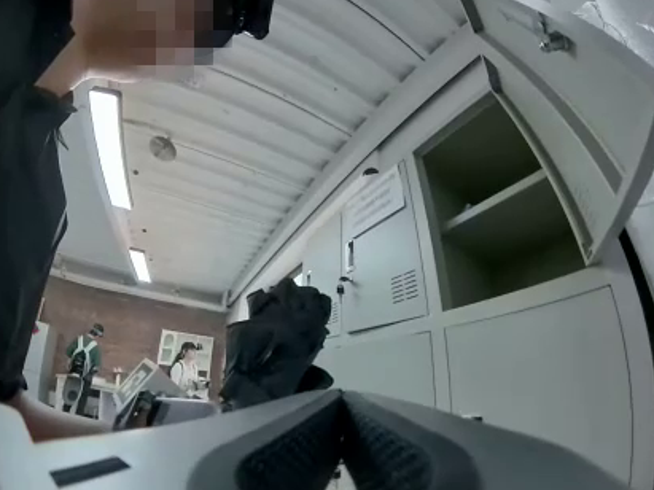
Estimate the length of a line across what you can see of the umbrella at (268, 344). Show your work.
True size ≈ 9.8 cm
Edges: (226, 344), (323, 344)
Apparent size = 323 - 226 = 97 px
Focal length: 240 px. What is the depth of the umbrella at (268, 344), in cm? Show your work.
Depth = focal length · true size / apparent size = 240 · 9.8 / 97 = 24.2 cm
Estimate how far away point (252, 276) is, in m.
3.29
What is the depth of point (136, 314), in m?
3.26
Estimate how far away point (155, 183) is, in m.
1.83
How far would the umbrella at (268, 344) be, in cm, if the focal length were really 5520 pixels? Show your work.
Depth = focal length · true size / apparent size = 5520 · 9.8 / 97 = 557.7 cm
